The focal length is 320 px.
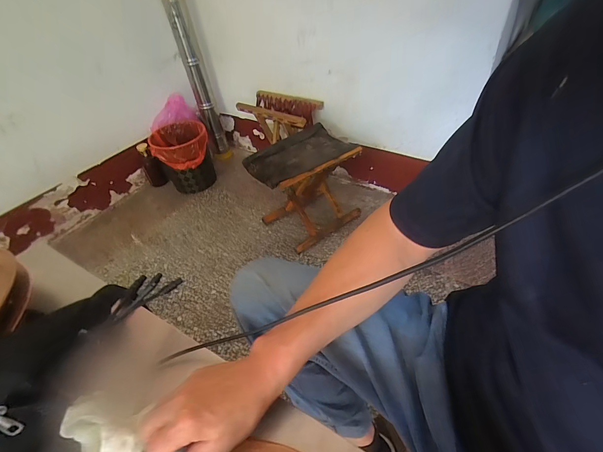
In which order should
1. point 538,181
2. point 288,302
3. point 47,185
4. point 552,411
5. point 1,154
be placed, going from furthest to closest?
point 47,185 > point 1,154 > point 288,302 > point 552,411 > point 538,181

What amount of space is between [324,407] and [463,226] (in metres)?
0.415

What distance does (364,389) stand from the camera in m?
0.449

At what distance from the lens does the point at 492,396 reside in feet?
1.044

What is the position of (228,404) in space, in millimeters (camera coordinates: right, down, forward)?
(-70, 173, 304)

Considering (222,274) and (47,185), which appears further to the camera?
(47,185)

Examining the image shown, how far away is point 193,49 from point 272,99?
404 mm

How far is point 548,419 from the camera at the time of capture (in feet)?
0.874

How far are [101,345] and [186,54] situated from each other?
128.1 centimetres

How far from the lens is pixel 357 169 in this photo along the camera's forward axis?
4.337 feet

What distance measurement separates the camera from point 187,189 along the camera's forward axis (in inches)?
56.30

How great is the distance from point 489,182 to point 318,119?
42.04 inches

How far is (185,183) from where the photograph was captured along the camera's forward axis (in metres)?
1.413

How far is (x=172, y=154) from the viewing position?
1.288 meters

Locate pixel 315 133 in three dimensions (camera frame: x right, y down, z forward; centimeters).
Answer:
(4.7, -32.0, 109.3)

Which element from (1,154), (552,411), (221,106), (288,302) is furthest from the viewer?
(221,106)

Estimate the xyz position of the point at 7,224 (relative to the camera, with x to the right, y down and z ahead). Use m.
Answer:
(-1.082, -0.006, 1.159)

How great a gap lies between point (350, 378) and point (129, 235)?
113.2 cm

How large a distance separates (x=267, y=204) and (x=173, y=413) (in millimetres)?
1056

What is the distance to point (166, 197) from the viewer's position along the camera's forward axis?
4.743 ft

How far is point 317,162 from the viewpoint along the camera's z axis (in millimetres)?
1004

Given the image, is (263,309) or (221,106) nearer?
(263,309)

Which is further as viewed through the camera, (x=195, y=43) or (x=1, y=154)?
(x=195, y=43)
